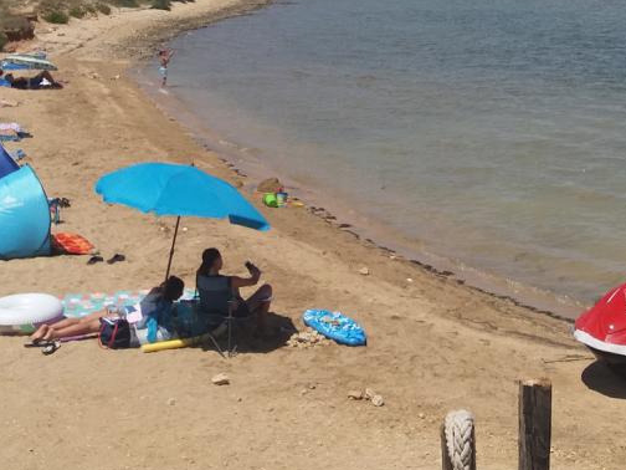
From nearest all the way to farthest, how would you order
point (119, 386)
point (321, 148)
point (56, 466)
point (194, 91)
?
point (56, 466) → point (119, 386) → point (321, 148) → point (194, 91)

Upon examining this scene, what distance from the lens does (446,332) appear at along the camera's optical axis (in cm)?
1126

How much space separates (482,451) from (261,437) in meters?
1.76

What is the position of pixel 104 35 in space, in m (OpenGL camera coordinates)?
(-7.46, 7.14, -37.39)

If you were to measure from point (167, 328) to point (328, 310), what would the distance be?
6.55 feet

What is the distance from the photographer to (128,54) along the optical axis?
34414mm

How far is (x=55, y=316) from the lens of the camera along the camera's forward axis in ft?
34.3

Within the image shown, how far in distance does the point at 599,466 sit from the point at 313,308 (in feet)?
13.0

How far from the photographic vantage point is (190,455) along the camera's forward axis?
26.8 feet

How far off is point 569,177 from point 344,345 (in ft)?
29.7

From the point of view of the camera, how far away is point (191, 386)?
31.1ft

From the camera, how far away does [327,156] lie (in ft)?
68.4

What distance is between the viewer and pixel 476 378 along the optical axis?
10112 mm

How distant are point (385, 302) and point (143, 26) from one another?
3184 cm

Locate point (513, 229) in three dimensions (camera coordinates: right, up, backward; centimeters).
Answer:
(295, 9, -1576)

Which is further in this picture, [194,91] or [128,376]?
[194,91]

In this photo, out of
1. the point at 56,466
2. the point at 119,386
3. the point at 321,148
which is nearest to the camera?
the point at 56,466

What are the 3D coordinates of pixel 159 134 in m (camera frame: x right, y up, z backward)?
(-3.11, 2.02, -21.22)

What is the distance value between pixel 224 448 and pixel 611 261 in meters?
7.56

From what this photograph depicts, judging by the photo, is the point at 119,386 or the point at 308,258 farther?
the point at 308,258

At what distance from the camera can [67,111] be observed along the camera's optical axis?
73.1ft

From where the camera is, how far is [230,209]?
9957mm

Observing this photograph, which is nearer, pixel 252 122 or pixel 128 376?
pixel 128 376
